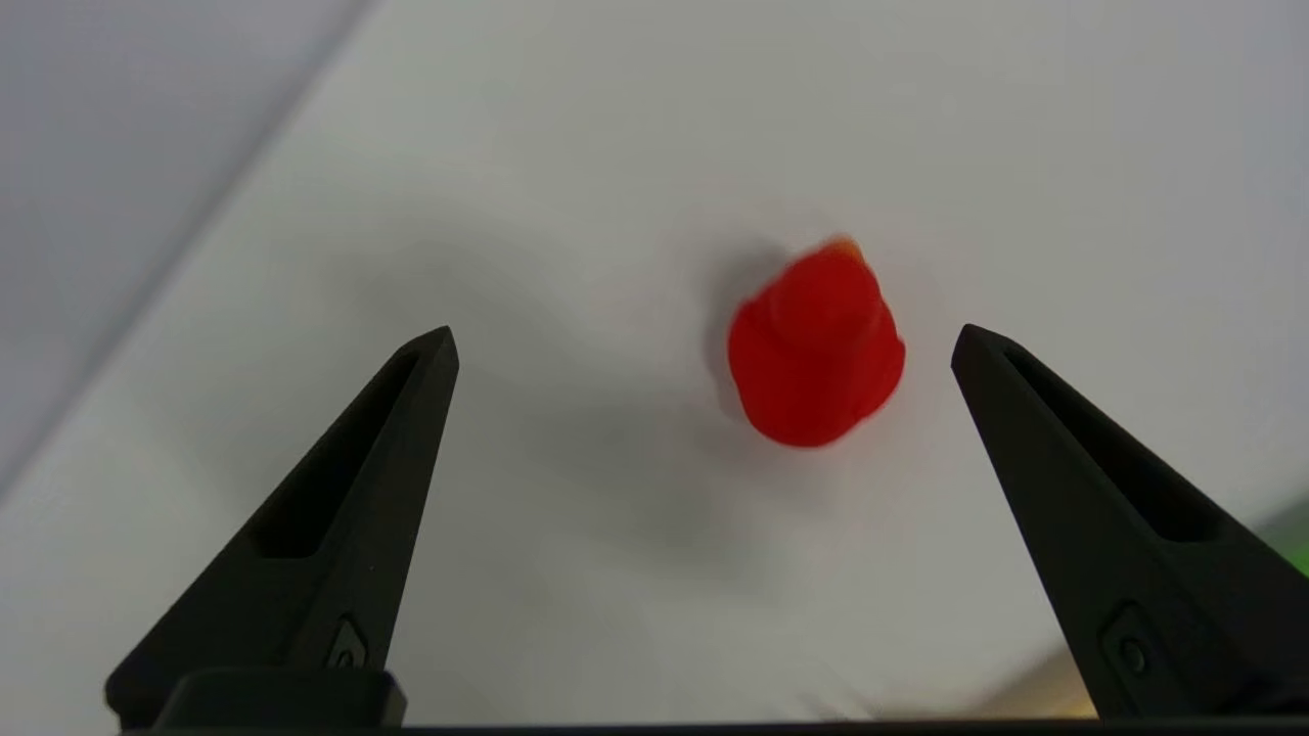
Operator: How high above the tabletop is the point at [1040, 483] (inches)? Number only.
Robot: 3.6
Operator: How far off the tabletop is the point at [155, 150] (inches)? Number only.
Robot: 1.2
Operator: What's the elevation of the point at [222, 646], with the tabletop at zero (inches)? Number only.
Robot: 5.5
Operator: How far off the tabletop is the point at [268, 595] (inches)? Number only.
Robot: 5.3
